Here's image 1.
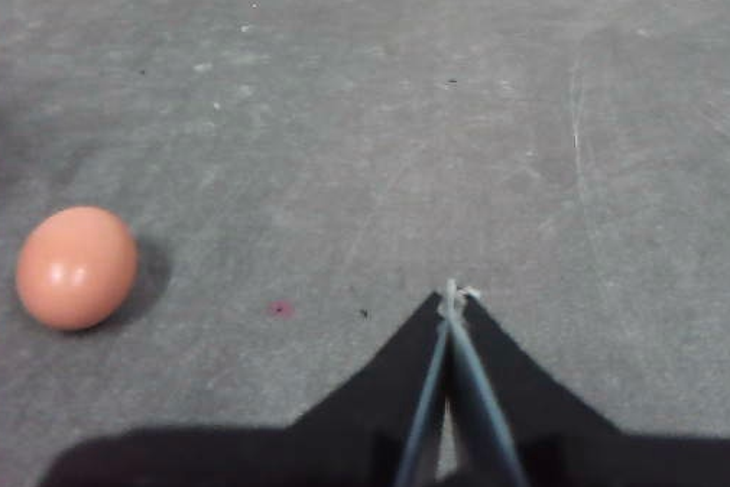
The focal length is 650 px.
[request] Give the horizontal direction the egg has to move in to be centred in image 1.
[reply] Right
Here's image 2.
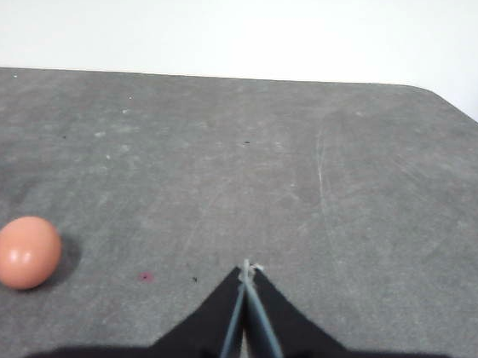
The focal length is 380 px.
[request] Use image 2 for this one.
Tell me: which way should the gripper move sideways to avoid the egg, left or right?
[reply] Right
